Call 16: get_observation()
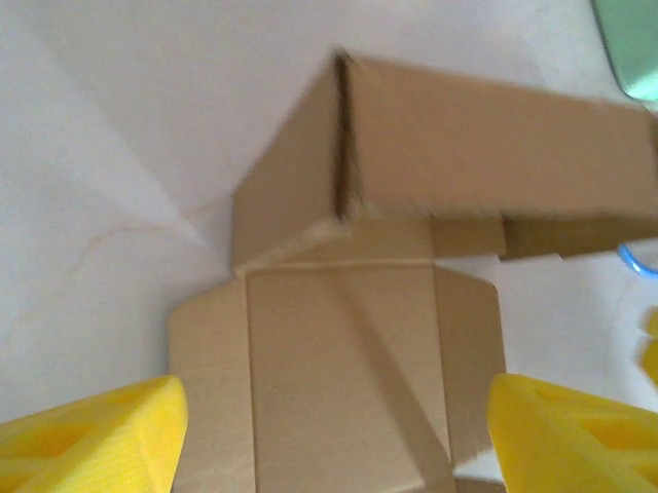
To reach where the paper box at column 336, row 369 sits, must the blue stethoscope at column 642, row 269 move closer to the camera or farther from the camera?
Closer.
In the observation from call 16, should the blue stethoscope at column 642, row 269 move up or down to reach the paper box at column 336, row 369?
Down.
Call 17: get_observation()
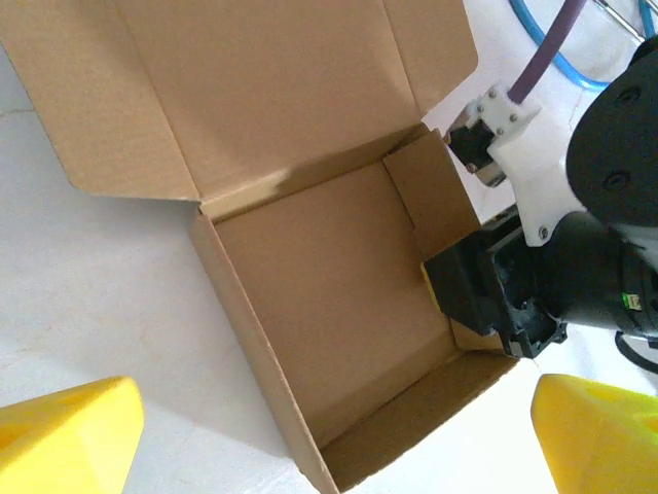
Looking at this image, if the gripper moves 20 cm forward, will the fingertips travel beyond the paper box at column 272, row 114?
Yep.
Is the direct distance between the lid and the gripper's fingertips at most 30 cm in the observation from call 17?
Yep.
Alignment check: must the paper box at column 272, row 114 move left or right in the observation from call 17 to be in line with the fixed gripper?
Right.
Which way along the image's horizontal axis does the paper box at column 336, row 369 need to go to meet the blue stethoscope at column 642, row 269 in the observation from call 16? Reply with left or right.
Right.
